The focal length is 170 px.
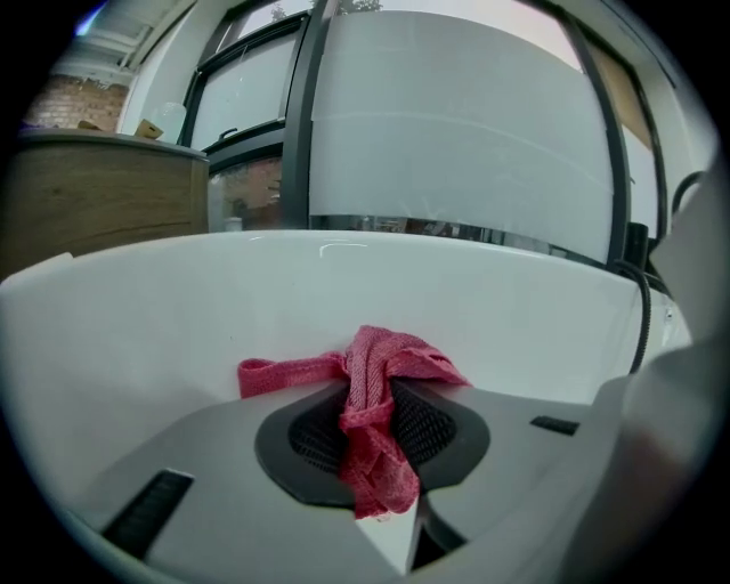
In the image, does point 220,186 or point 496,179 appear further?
point 220,186

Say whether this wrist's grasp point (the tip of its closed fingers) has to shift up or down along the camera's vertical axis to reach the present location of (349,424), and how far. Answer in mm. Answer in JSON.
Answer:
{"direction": "down", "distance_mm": 24}

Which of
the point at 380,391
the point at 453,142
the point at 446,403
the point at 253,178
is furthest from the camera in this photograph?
the point at 253,178

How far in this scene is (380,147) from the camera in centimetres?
52.4

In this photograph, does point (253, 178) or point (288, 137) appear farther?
point (253, 178)

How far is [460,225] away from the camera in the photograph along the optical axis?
0.571m

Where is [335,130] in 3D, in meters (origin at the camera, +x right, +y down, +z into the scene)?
(-0.120, -0.614, 0.521)

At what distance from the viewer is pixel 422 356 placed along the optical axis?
0.309 ft

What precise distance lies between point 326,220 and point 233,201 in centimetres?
56.0

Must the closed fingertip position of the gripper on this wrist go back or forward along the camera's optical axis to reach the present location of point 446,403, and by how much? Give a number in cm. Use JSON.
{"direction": "back", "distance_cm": 4.5}

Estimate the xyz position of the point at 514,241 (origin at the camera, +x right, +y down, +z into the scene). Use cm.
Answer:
(58.9, -19.0, 54.8)

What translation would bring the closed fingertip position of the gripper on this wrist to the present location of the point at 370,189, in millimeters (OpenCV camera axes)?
(4, -420, 474)

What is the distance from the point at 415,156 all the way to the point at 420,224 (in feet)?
0.818

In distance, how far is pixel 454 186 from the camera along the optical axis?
52.7 centimetres

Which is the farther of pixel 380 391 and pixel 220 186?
pixel 220 186

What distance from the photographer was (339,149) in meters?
0.547

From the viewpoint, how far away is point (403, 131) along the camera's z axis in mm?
489

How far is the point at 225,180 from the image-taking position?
2.193 feet

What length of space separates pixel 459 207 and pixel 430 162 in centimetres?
19.1

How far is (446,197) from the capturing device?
1.791 ft

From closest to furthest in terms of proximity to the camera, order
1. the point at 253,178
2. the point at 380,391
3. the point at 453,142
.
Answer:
1. the point at 380,391
2. the point at 453,142
3. the point at 253,178

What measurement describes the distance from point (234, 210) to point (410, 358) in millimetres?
1047

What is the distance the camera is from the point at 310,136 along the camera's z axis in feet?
1.731

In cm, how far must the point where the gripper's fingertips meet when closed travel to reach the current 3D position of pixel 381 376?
1.5

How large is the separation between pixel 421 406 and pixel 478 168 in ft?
2.457

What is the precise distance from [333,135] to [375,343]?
77.1cm

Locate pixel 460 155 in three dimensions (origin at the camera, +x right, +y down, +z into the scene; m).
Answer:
(0.336, -0.481, 0.483)
